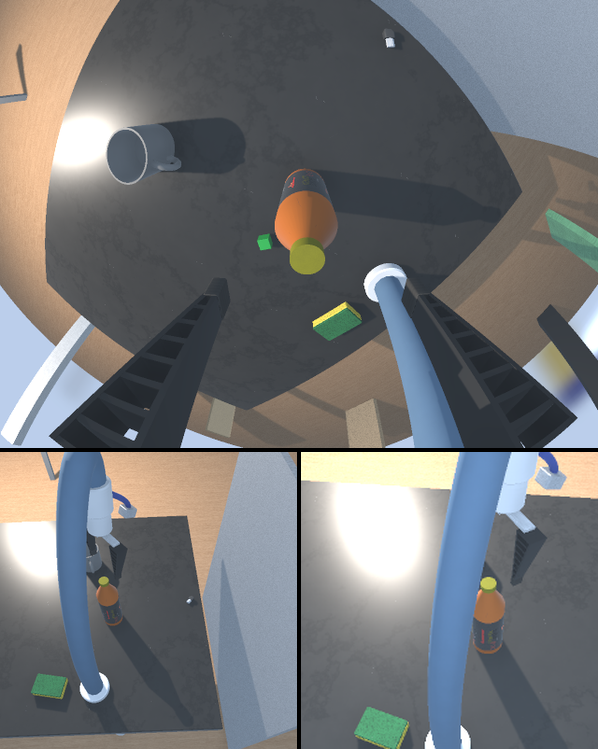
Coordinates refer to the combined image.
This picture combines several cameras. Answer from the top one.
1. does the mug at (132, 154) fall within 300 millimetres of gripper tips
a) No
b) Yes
a
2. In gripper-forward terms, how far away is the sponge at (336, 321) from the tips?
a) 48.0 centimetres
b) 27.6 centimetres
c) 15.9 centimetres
b
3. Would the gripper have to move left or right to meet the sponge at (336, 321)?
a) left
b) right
b
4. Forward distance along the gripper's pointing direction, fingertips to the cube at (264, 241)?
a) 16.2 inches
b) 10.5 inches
b
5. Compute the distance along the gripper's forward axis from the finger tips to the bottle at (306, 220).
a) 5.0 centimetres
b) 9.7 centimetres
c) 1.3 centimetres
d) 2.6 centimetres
b
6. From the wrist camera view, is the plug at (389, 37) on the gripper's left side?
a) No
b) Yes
a
